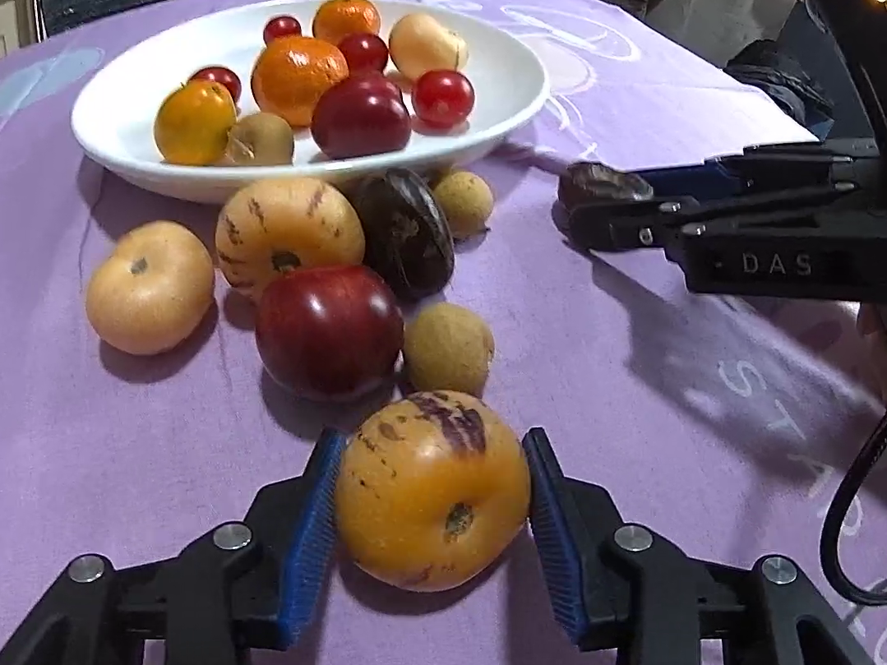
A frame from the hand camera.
In which direction, rightward or leftward from the camera, would a sideways sweep of the peach-coloured fruit at 150,288 bring it into contact with the dark fruit at 404,243?
rightward

Which way would you flick the peach-coloured fruit at 150,288, left or right from the camera's view, to shrink its gap to the red plum?
right

For someone facing the lens head-on, which arm, left or right, would have to reach across their body to touch the striped yellow fruit at 289,235?
left

If you guide a person sharing the camera's view toward the striped yellow fruit at 289,235 by clock directions, with 12 straight ahead, is it closer to 3 o'clock or 9 o'clock?
9 o'clock

